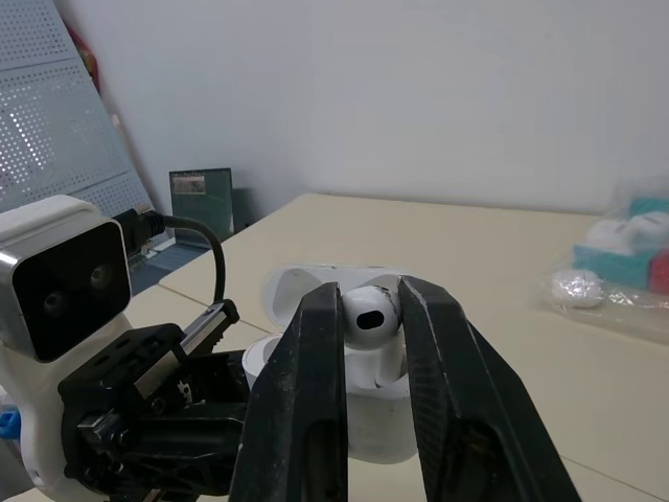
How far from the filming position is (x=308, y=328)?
0.242 ft

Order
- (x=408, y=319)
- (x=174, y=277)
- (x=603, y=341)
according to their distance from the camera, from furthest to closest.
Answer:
(x=174, y=277) → (x=603, y=341) → (x=408, y=319)

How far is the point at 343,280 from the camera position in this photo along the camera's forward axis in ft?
0.359

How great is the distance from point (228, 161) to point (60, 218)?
95.4cm

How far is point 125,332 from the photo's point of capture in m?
0.162

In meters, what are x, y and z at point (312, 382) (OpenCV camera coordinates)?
(-0.004, 0.020, 0.063)

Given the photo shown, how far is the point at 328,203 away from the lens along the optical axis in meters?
0.862

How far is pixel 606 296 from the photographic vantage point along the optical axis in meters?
0.396

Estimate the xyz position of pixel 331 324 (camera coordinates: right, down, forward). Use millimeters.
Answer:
(-1, 13, 74)

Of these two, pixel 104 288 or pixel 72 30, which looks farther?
pixel 72 30

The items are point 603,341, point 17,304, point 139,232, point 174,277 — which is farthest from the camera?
point 174,277

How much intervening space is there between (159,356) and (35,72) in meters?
1.428

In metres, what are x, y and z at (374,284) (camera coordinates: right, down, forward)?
(0.009, 0.008, 0.101)

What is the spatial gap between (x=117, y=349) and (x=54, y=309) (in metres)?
0.028

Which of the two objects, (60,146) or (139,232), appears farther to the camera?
(60,146)

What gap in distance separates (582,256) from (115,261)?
0.456 metres

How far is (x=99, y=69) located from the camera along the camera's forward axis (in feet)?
4.013

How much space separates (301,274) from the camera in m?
0.123

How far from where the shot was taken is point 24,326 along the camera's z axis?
121 millimetres

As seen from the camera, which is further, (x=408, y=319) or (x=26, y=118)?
(x=26, y=118)

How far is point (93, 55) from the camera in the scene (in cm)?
120.4

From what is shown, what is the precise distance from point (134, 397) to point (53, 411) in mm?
33

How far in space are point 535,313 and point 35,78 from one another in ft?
4.717
